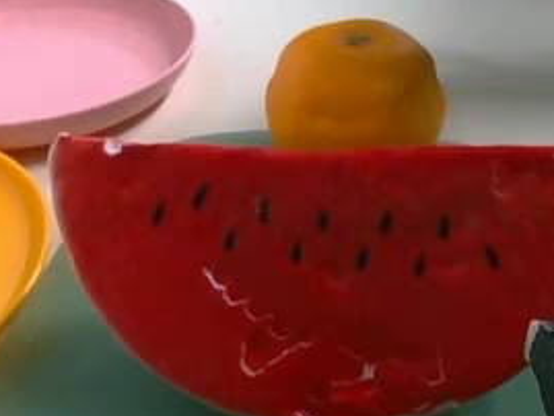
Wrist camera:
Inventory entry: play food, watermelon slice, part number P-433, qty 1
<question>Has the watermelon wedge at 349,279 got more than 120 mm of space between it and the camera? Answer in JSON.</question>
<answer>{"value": true}</answer>
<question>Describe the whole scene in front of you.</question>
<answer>A large red watermelon slice with black seeds and glossy, creased patches fills the foreground, with a round orange fruit just behind it. A pink dish sits at the upper left and part of a yellow-orange one shows at the left edge. There is a dull green surface beneath the slice, and the tabletop behind is pale.</answer>
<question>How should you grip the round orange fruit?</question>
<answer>Gently, around its sides</answer>
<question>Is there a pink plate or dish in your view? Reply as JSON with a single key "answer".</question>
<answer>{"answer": "yes"}</answer>
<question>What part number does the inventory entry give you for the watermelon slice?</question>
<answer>The part number given is P-433.</answer>
